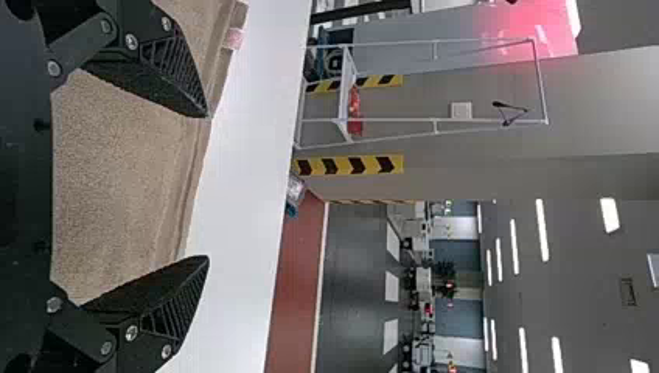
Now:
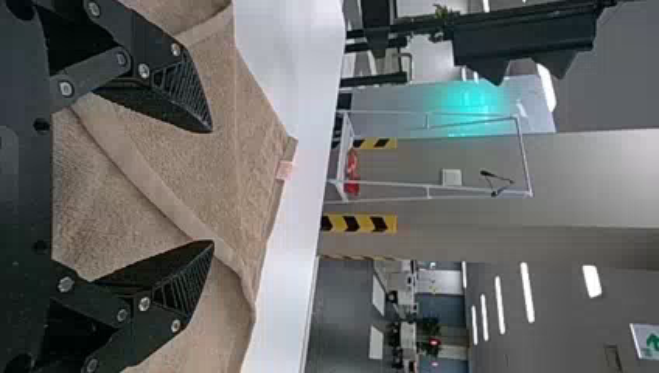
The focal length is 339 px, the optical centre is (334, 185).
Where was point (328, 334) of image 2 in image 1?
[342, 279]
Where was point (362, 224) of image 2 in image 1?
[368, 165]
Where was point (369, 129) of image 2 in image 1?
[371, 65]
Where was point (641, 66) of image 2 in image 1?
out of view
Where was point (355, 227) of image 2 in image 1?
[361, 169]
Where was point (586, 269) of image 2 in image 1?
[604, 203]
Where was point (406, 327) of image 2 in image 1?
[421, 271]
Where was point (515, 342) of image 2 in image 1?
[529, 281]
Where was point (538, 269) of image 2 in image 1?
[553, 205]
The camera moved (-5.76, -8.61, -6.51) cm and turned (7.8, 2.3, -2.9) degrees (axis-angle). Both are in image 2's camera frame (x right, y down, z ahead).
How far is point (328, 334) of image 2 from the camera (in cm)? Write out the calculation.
Match in image 1: (342, 279)
Lens distortion: small
With the camera's turn undone = (342, 279) rotated by (-7.8, -2.3, 2.9) degrees = (322, 331)
Disparity in x = 322 - 328 = -6 px, too small to triangulate
Depth ≈ 353.9 cm
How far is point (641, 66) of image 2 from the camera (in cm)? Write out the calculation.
Match in image 1: out of view, so can't triangulate
Depth ≈ 269.9 cm
